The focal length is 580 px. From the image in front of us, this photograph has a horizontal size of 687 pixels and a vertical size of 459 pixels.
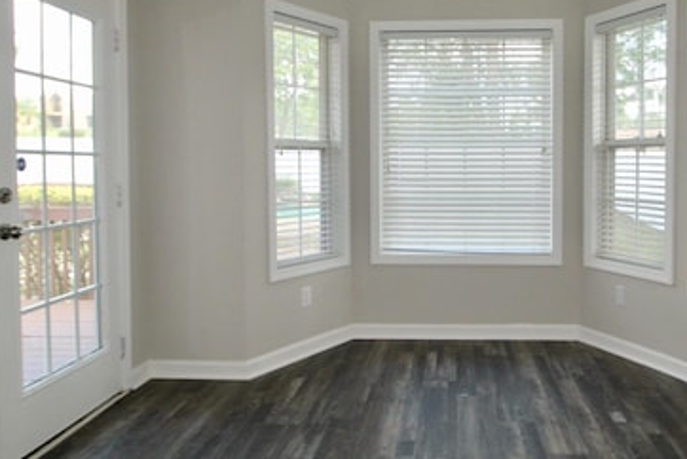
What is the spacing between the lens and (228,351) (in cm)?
361

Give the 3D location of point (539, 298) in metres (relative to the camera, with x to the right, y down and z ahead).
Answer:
(1.41, 0.49, 4.05)

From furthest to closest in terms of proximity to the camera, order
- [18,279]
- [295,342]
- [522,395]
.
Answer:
[295,342] > [522,395] > [18,279]

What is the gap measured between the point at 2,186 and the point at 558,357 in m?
3.15

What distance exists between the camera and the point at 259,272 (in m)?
3.63

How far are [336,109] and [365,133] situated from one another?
27 cm

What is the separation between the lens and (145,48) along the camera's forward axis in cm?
350

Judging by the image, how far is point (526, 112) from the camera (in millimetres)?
3957

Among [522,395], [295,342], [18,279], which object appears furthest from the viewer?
[295,342]

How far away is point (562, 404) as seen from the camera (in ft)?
9.78

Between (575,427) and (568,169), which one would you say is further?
(568,169)

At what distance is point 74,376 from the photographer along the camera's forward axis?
305 cm

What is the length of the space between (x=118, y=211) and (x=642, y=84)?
3193mm

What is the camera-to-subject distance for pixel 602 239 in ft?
12.5

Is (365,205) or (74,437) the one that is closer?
(74,437)

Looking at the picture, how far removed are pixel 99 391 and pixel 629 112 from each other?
348cm

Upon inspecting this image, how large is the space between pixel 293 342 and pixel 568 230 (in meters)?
2.02

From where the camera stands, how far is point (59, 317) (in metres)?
2.95

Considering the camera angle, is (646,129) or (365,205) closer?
(646,129)

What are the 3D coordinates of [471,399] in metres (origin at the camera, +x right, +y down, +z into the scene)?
(0.69, 0.90, 3.11)

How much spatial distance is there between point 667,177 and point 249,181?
2496 millimetres

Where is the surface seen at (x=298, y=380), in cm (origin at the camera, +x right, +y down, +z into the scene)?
(-24, 88, 353)

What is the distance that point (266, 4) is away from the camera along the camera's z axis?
3.53m
